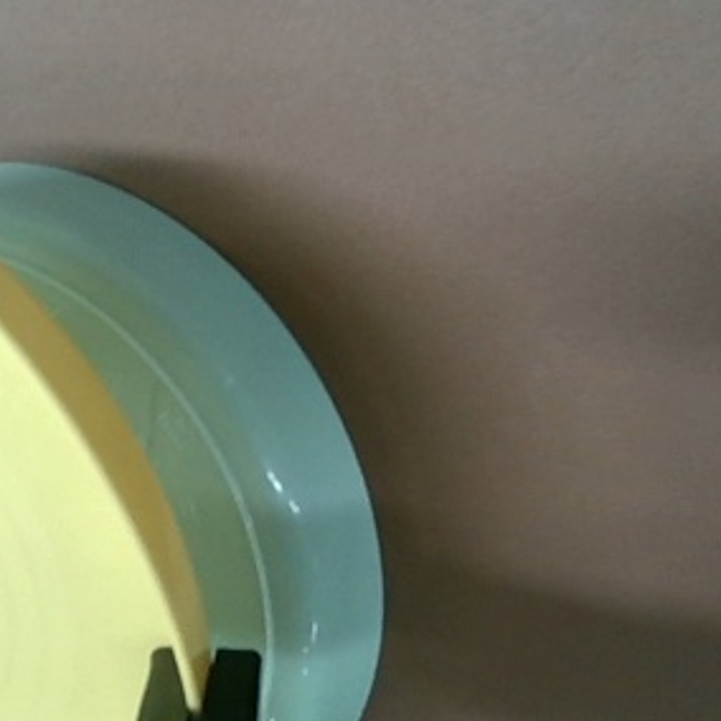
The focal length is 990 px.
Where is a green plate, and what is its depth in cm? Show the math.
Pixel: (260, 481)
Opposite edges: (47, 166), (372, 691)
Size in pixels = sqrt((372 - 47)^2 + (691 - 166)^2) = 617 px
Actual size: about 13.2 cm
Distance from the camera = focal length * actual size / size in pixels = 990 * 13.2 / 617 = 21.2 cm
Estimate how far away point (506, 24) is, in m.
0.168
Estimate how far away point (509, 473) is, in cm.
19.0
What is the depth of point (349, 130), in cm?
18.6
